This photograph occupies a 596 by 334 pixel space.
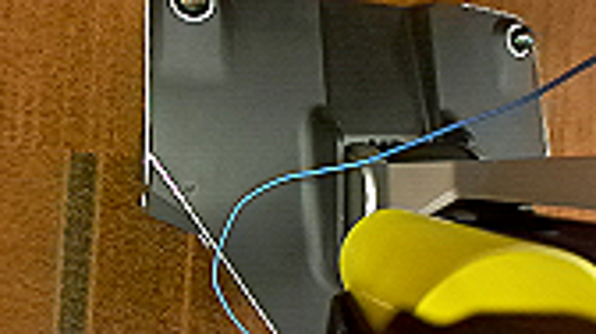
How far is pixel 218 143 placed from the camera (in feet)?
1.333

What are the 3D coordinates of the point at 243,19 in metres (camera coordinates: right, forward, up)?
(-0.073, 0.428, 0.197)

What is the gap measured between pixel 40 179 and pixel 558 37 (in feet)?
4.660

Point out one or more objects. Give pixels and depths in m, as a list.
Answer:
- yellow bowl (445, 268): 0.107 m

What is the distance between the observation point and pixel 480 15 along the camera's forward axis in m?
0.545

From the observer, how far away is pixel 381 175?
33.6 cm

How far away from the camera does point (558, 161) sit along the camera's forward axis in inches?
8.42

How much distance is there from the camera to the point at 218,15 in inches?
16.56

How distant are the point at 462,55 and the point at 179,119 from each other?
1.499 ft

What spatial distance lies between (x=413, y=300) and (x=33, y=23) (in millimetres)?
785

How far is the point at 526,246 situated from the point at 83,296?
758 mm

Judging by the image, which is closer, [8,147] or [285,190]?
[285,190]

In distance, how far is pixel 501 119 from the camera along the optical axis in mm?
545

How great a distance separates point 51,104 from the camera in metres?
0.606

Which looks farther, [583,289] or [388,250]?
[388,250]

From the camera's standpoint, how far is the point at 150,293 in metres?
0.664

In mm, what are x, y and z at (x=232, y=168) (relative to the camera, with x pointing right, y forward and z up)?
(-83, 406, -2)

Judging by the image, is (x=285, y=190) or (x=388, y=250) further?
(x=285, y=190)
